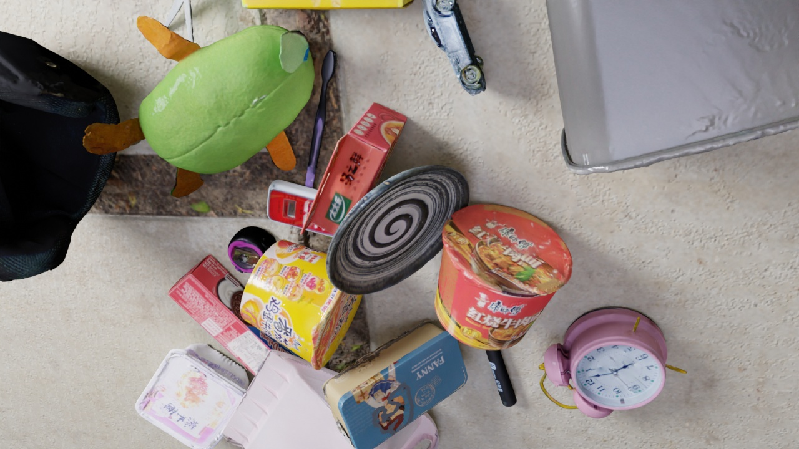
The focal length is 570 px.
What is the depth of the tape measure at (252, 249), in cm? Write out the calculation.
Edge pixels: (266, 230), (235, 268)
Real span: about 6.3 cm
Span in the image = sqrt((266 - 235)^2 + (268 - 230)^2) = 49 px
Distance = focal length * real span / span in the image = 570 * 6.3 / 49 = 73.3 cm
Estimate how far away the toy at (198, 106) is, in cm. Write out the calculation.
Edge pixels: (82, 142), (289, 142)
Real span: about 21.7 cm
Span in the image = 289 - 82 = 207 px
Distance = focal length * real span / span in the image = 570 * 21.7 / 207 = 59.8 cm
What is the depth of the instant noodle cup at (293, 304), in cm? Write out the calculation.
Edge pixels: (255, 264), (348, 328)
Real span: about 13.5 cm
Span in the image = sqrt((348 - 255)^2 + (328 - 264)^2) = 113 px
Distance = focal length * real span / span in the image = 570 * 13.5 / 113 = 68.1 cm
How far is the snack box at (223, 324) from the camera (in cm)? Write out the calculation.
Edge pixels: (197, 265), (288, 353)
Real span: about 17.2 cm
Span in the image = sqrt((288 - 197)^2 + (353 - 265)^2) = 127 px
Distance = focal length * real span / span in the image = 570 * 17.2 / 127 = 77.2 cm
